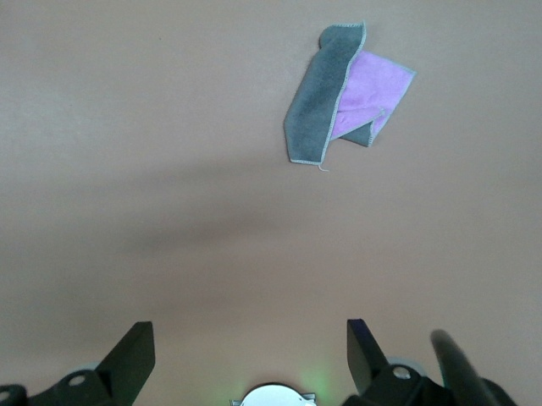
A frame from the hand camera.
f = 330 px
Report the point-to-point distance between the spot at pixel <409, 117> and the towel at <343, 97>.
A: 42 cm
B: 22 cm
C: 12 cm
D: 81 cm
C: 12 cm
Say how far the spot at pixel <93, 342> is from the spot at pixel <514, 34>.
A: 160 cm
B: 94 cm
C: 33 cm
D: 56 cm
B: 94 cm
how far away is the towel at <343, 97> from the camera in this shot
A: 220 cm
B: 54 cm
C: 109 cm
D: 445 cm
B: 54 cm
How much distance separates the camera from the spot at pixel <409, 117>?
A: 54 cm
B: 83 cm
A: 54 cm
